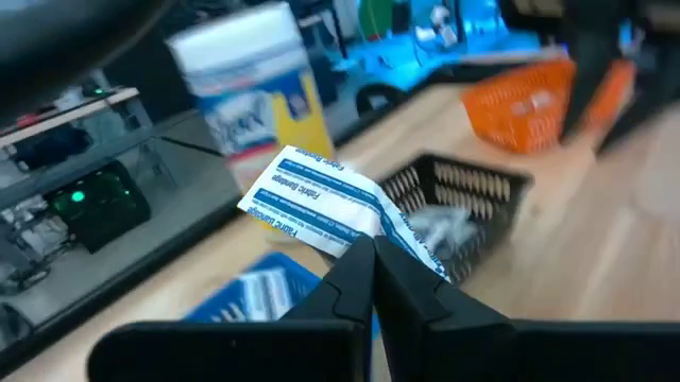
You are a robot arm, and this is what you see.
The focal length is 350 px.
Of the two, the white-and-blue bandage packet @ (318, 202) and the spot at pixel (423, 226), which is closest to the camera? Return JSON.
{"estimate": "white-and-blue bandage packet @ (318, 202)"}
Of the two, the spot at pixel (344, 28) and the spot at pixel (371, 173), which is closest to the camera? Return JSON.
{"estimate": "spot at pixel (371, 173)"}
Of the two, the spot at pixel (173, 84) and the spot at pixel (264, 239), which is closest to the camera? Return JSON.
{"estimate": "spot at pixel (264, 239)"}
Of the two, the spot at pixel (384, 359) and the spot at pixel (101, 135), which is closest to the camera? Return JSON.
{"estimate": "spot at pixel (384, 359)"}
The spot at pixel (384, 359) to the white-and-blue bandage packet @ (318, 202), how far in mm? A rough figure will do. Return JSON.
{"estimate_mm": 168}
